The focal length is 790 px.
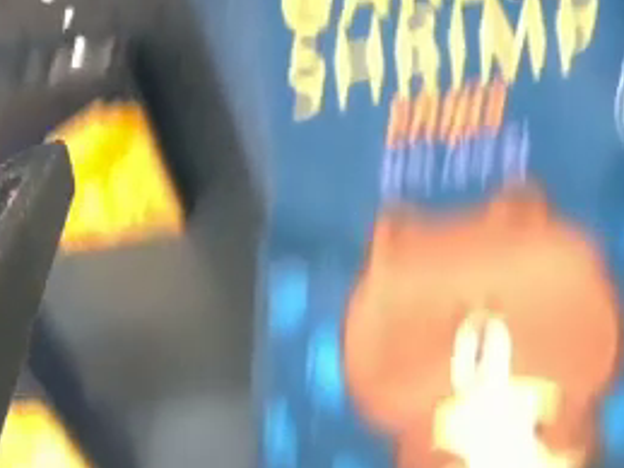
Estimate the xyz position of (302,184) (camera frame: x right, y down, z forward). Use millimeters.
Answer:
(-3, -15, 243)

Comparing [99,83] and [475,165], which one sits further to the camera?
[99,83]

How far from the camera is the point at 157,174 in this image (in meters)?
0.430

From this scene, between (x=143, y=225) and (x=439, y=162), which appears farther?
(x=143, y=225)

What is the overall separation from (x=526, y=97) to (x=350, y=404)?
0.352ft

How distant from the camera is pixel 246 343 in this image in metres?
0.380

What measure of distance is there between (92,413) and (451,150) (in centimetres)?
16.8

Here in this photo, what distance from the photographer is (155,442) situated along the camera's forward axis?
0.347 meters

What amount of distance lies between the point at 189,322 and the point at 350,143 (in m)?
0.192

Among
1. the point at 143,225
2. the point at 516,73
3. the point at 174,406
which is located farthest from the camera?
the point at 143,225

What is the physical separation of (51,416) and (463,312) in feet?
0.468

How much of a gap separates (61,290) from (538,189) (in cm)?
29.3

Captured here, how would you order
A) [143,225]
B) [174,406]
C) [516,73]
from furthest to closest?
[143,225], [174,406], [516,73]

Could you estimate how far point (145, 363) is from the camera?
1.258 ft

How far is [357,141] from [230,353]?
0.173 m

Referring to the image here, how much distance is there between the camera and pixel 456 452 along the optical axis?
0.245m

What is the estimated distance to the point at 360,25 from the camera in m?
0.234

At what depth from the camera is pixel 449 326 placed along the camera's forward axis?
240 millimetres

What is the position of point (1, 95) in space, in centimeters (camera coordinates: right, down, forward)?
(-15.6, -6.9, 39.3)

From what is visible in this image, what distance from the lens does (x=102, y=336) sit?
40.2 centimetres

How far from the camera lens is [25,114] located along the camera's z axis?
40.0 cm

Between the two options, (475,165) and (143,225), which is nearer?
(475,165)

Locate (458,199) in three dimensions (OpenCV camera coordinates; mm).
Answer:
(43, -10, 233)
